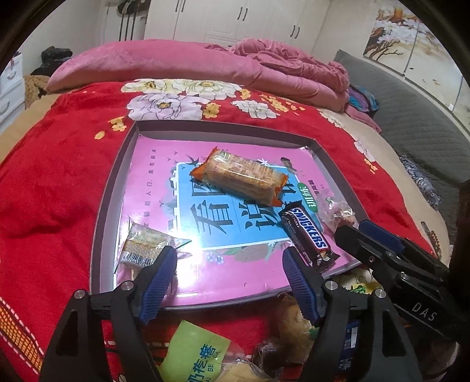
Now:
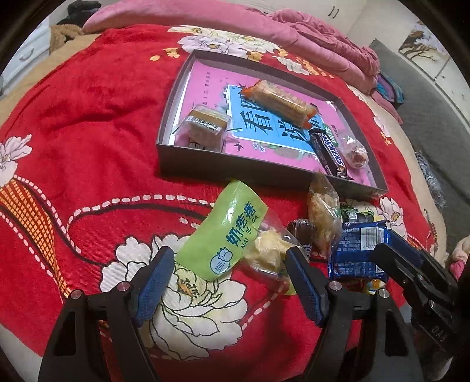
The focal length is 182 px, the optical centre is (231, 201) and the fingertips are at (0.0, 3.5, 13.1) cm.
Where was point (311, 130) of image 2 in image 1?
[281, 210]
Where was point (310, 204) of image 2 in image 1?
[281, 320]
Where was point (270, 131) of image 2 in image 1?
[229, 227]
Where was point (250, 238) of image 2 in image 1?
[213, 375]
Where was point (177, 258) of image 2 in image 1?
out of view
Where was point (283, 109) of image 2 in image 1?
[244, 188]
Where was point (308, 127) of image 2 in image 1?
[278, 204]
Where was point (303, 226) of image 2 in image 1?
[270, 353]
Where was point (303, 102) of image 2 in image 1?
[268, 171]
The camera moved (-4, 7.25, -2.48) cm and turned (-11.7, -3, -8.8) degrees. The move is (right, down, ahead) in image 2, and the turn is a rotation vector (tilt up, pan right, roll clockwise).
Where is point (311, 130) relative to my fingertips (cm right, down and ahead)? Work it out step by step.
Same point in image 1: (281, 210)
Lens distortion: too large to triangulate
Estimated depth ≈ 20.5 cm
Right of the camera ≈ 10.3 cm
Down from the camera ≈ -9.2 cm
From the fingertips = (right, down, depth) - fingertips = (10.3, -9.2, 20.5) - (0.0, 3.5, 13.1) = (10.3, -12.7, 7.4) cm
Would the fingertips close on that exact spot? no
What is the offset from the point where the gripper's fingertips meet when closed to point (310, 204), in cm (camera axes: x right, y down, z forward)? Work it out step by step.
Same point in image 1: (281, 320)
Lens distortion: too large to triangulate
Estimated depth ≈ 15.0 cm
Right of the camera ≈ 7.0 cm
Down from the camera ≈ 0.2 cm
From the fingertips = (right, down, depth) - fingertips = (7.0, 0.2, 15.0) - (0.0, 3.5, 13.1) = (7.0, -3.3, 1.9) cm
Would the fingertips close on that exact spot? no
